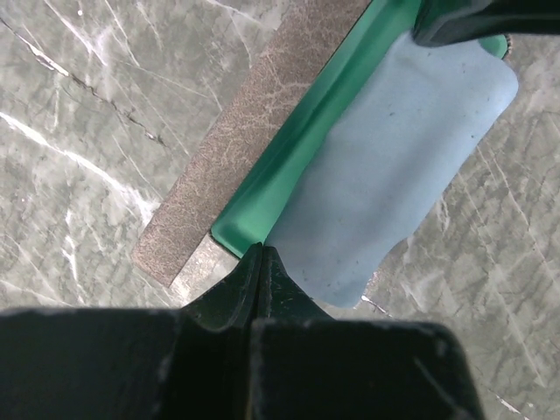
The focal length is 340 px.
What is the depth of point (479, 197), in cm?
18.0
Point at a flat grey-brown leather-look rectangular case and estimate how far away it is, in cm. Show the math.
Pixel: (236, 149)
Edges: (222, 112), (267, 143)
Apparent size = √((267 - 222)² + (143 - 112)²) = 55 px
Actual size ≈ 1.6 cm
Distance = focal length × actual size / apparent size = 340 × 1.6 / 55 = 9.9 cm
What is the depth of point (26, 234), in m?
0.20
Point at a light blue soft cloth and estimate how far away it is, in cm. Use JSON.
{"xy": [394, 166], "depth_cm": 15.8}
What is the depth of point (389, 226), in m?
0.16
